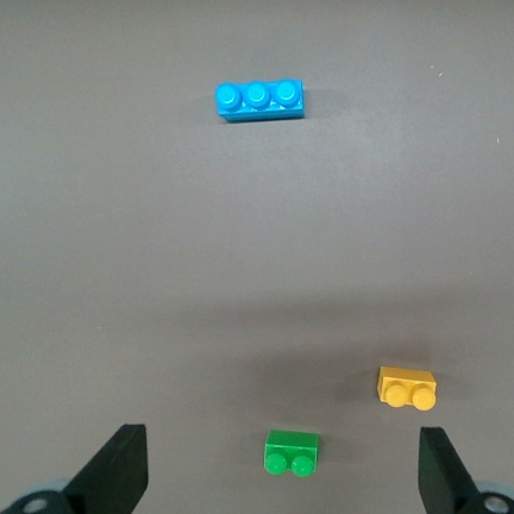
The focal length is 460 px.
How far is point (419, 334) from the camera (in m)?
0.56
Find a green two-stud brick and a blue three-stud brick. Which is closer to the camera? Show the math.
Green two-stud brick: pixel (290, 450), depth ≈ 55.0 cm
Blue three-stud brick: pixel (240, 101), depth ≈ 48.4 cm
Compare the depths: 48.4 < 55.0
Answer: blue three-stud brick
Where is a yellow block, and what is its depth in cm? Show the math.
Pixel: (401, 387)
Opposite edges: (377, 385), (435, 391)
Span in pixels = √((435 - 377)² + (391 - 385)²) = 58 px
Actual span ≈ 6.6 cm
Depth = focal length × actual span / span in pixels = 460 × 6.6 / 58 = 52.3 cm
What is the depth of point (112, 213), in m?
0.55
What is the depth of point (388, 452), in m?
0.59
